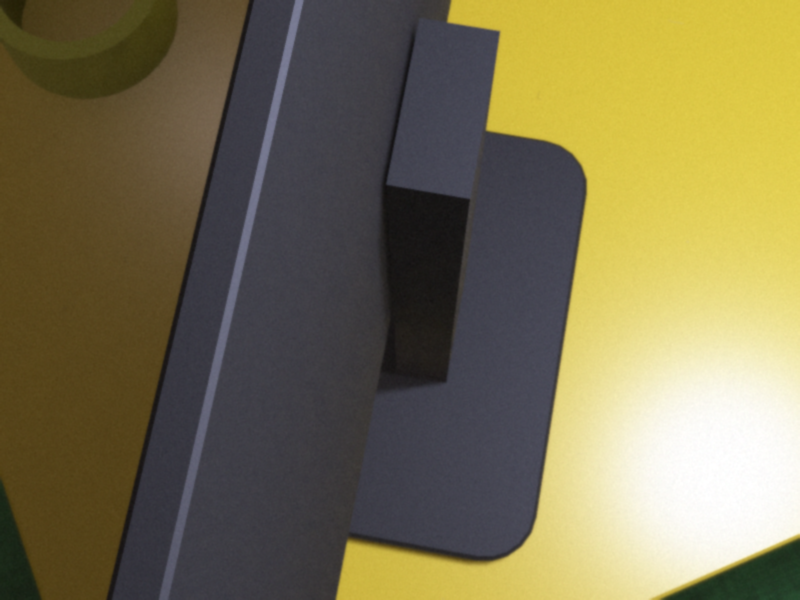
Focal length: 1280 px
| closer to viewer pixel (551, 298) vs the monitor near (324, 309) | The monitor near (324, 309) |
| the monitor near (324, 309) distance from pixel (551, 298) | 371 millimetres |
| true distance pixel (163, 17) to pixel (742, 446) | 369 millimetres |
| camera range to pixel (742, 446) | 636 millimetres |
